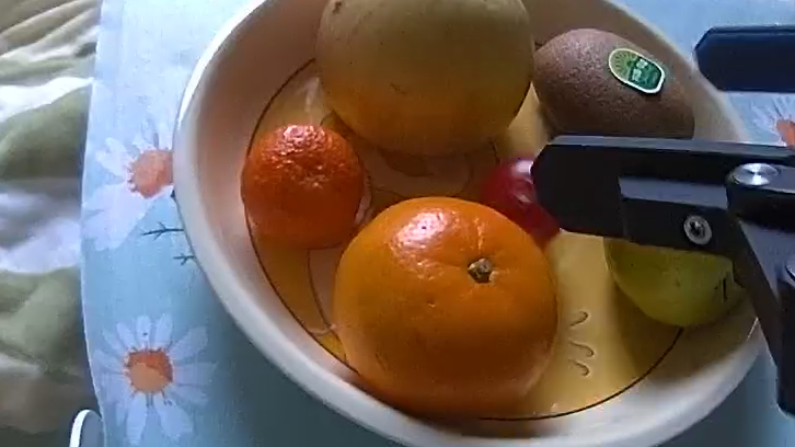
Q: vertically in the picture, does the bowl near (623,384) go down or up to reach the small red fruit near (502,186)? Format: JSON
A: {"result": "up"}
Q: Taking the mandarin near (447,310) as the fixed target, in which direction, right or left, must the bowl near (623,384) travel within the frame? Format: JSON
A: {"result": "left"}
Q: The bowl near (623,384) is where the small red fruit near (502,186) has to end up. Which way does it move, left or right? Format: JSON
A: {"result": "right"}
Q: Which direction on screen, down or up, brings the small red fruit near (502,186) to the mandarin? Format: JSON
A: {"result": "down"}
